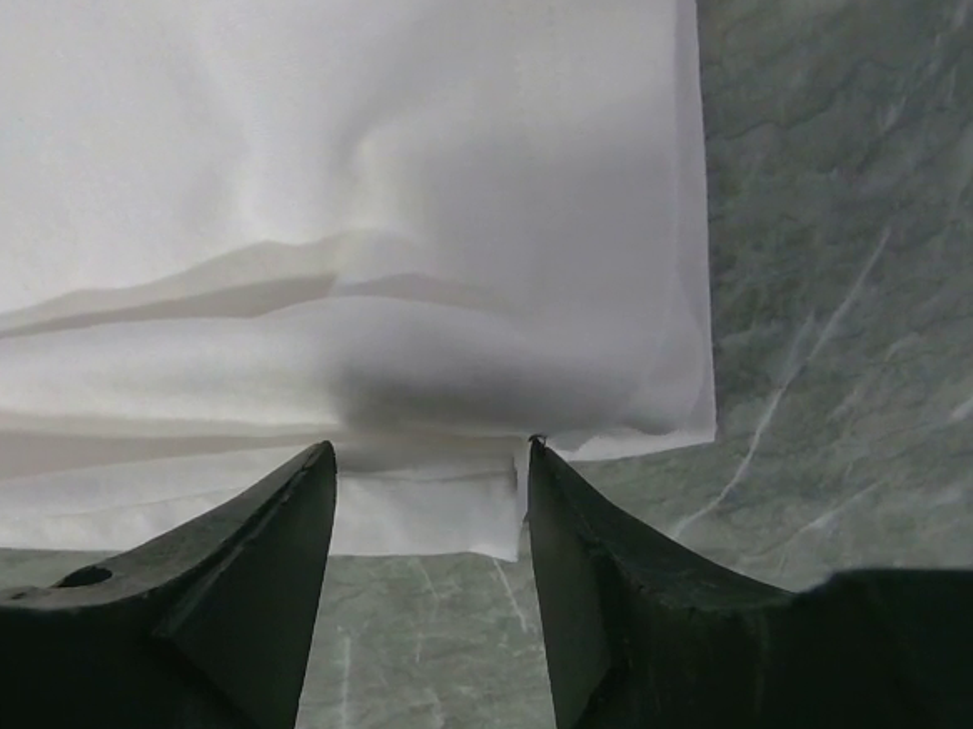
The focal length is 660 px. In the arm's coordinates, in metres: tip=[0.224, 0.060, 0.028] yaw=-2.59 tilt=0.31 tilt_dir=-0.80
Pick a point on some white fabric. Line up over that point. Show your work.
White fabric: at (229, 224)
Spot straight below the gripper: (433, 431)
Gap right in the picture ≈ -0.043 m
Gap up in the picture ≈ 0.048 m
Picture right, in the arm's axes = (cos(yaw), sin(yaw)) = (cos(-2.59), sin(-2.59)) = (-0.852, -0.524)
Picture up, in the arm's axes = (-sin(yaw), cos(yaw)) = (0.524, -0.852)
Move = gap right * picture right + gap up * picture up = -0.043 * (-0.852, -0.524) + 0.048 * (0.524, -0.852) = (0.062, -0.018) m
Goal = tip + move = (0.224, 0.060) + (0.062, -0.018) = (0.286, 0.042) m
Distance to move = sqrt(0.062^2 + (-0.018)^2) = 0.065 m
Lined up before the move (within 0.02 m)? 0.065 >= 0.02, so no
